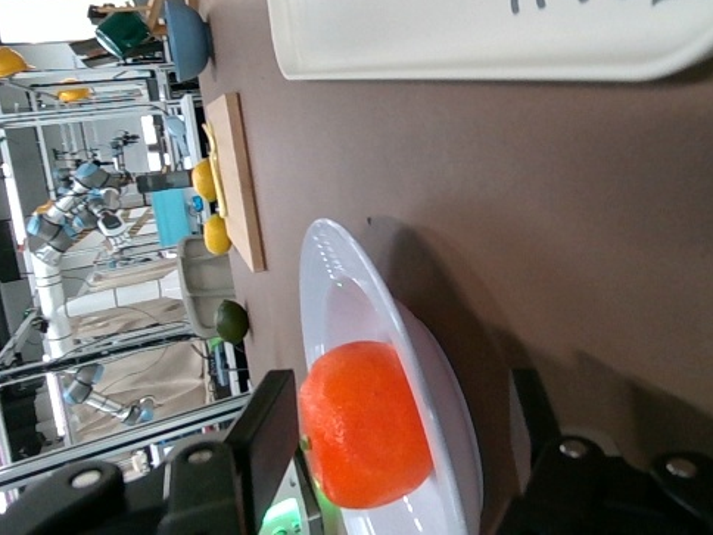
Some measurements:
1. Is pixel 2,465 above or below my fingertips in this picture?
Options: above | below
below
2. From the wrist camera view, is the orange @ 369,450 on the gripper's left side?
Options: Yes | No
Yes
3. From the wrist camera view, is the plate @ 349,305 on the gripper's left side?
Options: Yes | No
Yes
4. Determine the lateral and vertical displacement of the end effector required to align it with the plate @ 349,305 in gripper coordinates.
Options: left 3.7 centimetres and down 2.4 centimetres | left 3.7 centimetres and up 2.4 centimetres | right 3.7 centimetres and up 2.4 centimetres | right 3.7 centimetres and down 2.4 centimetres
left 3.7 centimetres and down 2.4 centimetres
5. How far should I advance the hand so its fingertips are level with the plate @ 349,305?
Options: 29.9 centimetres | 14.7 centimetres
14.7 centimetres
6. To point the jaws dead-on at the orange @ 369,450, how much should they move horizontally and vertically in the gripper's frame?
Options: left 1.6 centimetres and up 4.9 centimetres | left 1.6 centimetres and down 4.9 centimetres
left 1.6 centimetres and down 4.9 centimetres
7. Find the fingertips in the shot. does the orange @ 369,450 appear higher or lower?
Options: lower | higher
lower
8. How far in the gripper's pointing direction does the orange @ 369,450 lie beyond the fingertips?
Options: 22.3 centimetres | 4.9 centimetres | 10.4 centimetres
4.9 centimetres
